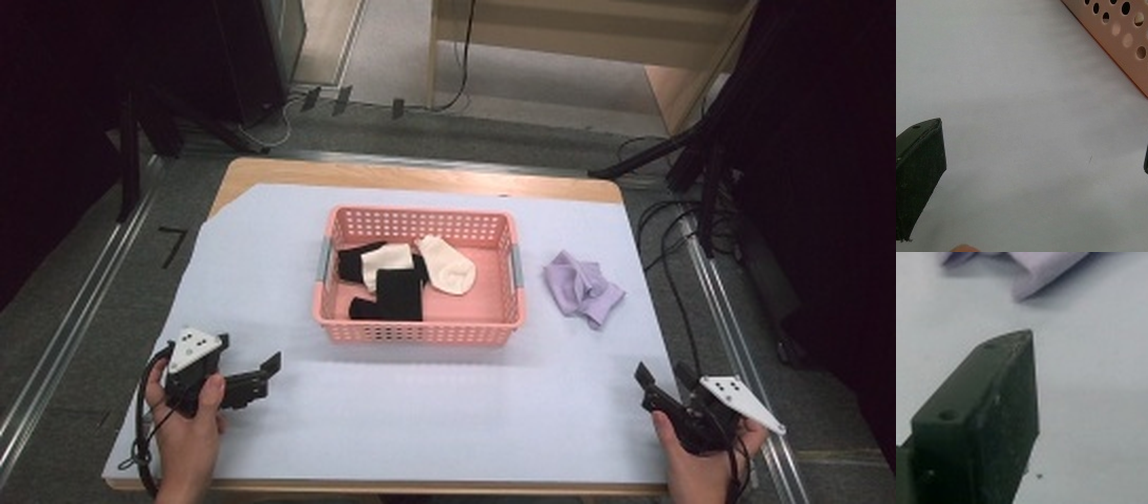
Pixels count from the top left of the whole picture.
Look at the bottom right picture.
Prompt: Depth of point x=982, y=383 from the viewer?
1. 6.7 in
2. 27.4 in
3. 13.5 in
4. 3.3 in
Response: 4

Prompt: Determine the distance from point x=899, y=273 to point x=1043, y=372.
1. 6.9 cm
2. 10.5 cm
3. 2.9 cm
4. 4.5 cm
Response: 2

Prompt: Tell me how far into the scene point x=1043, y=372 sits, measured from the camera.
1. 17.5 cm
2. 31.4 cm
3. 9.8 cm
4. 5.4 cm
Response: 1

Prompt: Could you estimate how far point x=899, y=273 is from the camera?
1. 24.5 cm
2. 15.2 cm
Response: 1

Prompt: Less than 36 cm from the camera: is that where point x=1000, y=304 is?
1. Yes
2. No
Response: 1

